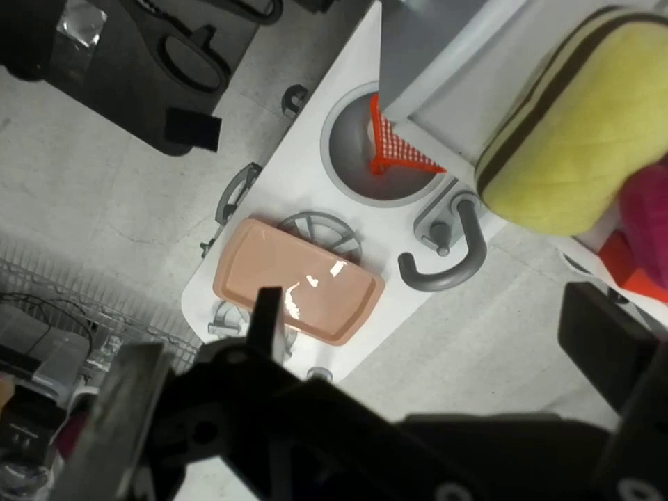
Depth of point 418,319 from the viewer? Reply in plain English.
The camera depth at point 418,319 is 1.39 meters.
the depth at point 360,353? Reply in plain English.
From the viewpoint of this photo, point 360,353 is 0.83 meters away.
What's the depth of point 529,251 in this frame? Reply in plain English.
From where the picture was taken, point 529,251 is about 1.26 meters away.
